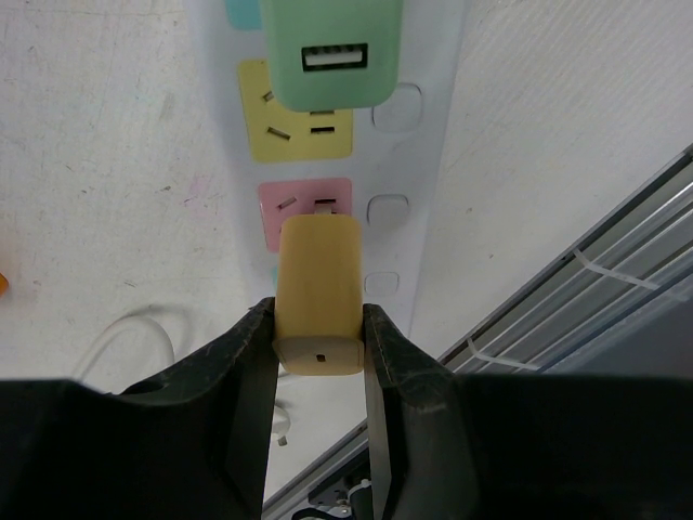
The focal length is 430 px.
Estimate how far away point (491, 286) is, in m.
0.25
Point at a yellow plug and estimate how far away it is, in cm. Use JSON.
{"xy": [318, 306], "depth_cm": 12.7}
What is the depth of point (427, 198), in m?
0.16
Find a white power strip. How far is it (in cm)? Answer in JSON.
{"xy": [391, 167], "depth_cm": 15.2}
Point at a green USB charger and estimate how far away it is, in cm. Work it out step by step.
Location: (332, 49)
Edge pixels: (269, 55), (399, 55)
Size in pixels = 399 − 269 = 130 px
Actual size ≈ 2.5 cm
Depth = focal length × actual size / size in pixels = 430 × 2.5 / 130 = 8.3 cm
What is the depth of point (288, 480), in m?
0.44
